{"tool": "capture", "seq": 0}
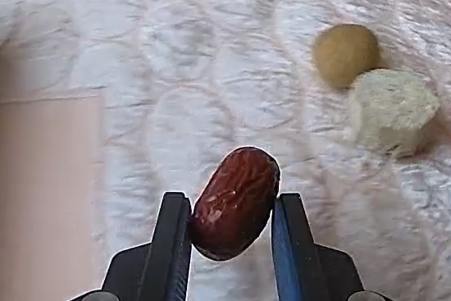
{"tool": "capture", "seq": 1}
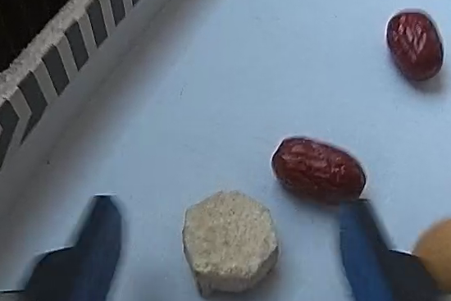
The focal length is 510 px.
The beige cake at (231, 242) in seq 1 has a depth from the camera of 0.128 metres.
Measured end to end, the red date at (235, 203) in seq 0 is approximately 0.029 metres.
